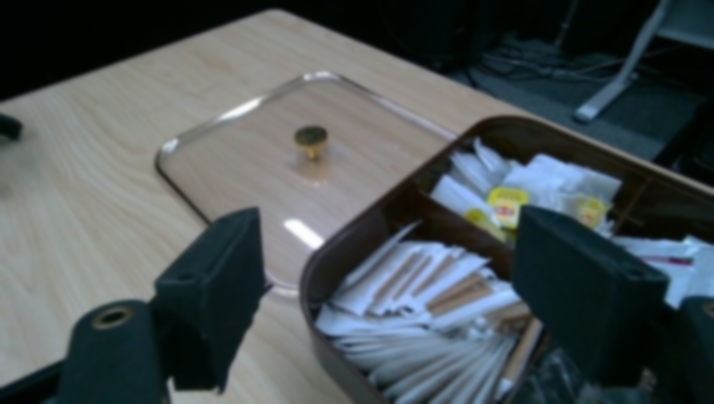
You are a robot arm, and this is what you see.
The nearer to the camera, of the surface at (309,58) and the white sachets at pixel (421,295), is the white sachets at pixel (421,295).
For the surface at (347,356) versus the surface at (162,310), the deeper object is the surface at (347,356).
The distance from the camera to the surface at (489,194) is 28.0 cm.
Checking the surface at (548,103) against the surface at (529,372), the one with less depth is the surface at (529,372).
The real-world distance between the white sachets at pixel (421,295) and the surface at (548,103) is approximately 170.1 cm.
